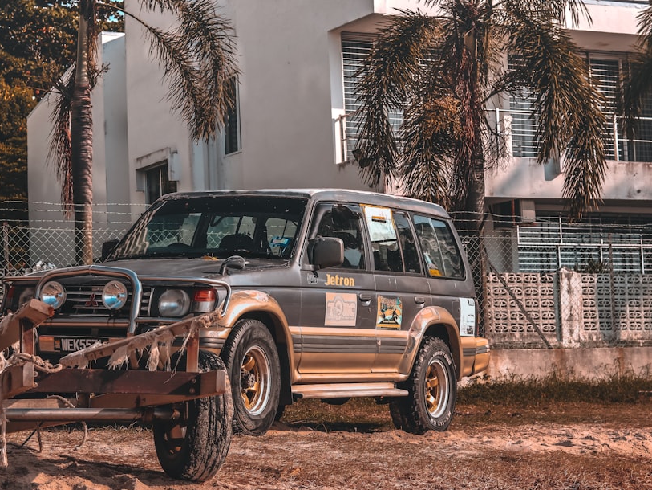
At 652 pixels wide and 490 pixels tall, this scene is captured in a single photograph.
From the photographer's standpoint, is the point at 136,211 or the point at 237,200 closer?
the point at 237,200

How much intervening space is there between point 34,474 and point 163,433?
71cm

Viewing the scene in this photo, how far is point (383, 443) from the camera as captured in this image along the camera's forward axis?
912cm

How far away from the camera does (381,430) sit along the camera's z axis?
1049 cm

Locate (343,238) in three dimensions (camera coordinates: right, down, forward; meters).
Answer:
(0.14, -0.05, 9.64)

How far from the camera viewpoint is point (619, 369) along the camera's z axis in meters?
17.3

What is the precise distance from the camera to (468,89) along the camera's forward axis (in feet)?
52.4

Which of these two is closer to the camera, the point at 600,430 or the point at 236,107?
the point at 600,430

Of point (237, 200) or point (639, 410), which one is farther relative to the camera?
point (639, 410)

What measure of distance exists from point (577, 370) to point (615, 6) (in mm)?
9050

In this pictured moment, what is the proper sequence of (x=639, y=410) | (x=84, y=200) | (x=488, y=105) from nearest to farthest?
1. (x=639, y=410)
2. (x=84, y=200)
3. (x=488, y=105)

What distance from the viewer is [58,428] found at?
915 centimetres

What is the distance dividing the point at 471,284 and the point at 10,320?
255 inches

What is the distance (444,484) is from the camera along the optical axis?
7.27 m

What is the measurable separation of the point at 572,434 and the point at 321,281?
2.78 metres

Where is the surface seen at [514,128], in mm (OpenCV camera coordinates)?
(3543, -2179, 22210)

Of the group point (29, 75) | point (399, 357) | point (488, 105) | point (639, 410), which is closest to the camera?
point (399, 357)

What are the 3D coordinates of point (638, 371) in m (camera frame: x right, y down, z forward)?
(4.62, 1.87, 17.50)

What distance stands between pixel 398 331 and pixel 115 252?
8.07 ft

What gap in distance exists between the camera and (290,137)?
21027 mm

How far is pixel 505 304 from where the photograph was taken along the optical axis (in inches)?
662

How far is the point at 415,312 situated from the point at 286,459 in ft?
9.40

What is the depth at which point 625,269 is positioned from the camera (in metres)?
23.3
